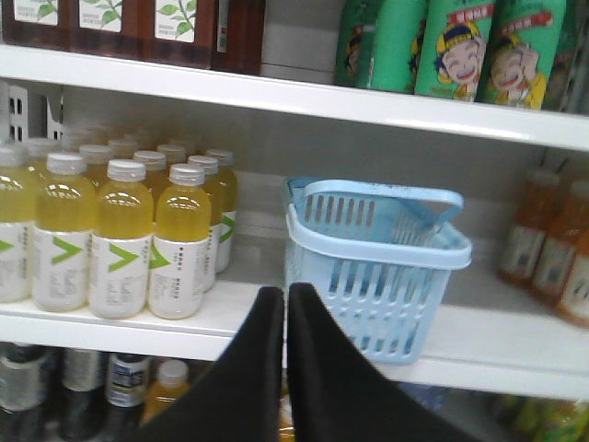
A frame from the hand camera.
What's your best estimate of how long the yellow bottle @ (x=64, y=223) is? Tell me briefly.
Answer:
It's about 180 mm long.
